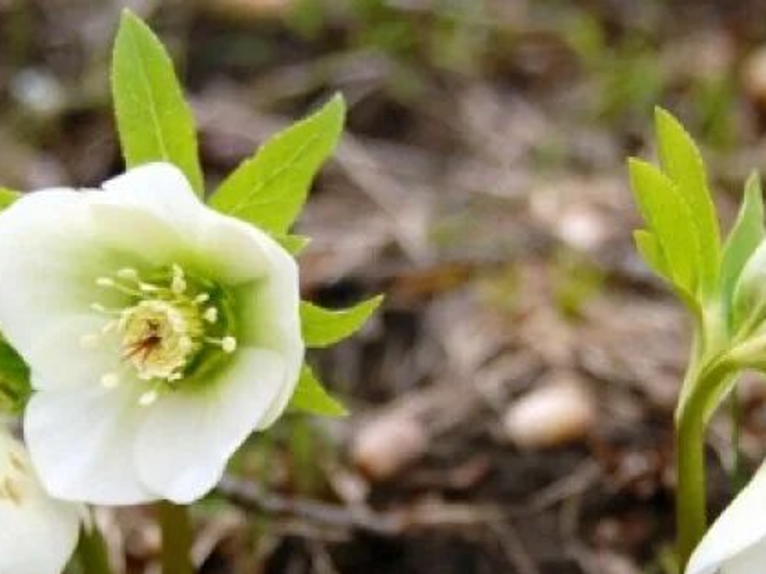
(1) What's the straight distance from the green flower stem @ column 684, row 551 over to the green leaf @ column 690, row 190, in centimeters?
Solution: It comes to 7.0 cm.
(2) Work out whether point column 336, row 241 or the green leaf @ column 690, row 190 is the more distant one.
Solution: The farther one is point column 336, row 241.
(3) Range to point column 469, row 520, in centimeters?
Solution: 65.4 cm or so.
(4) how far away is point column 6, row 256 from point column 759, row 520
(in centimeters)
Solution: I get 14.2 cm.
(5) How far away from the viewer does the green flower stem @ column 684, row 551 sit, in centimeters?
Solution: Its depth is about 50.4 cm.
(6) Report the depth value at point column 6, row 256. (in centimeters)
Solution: 46.7 cm from the camera.
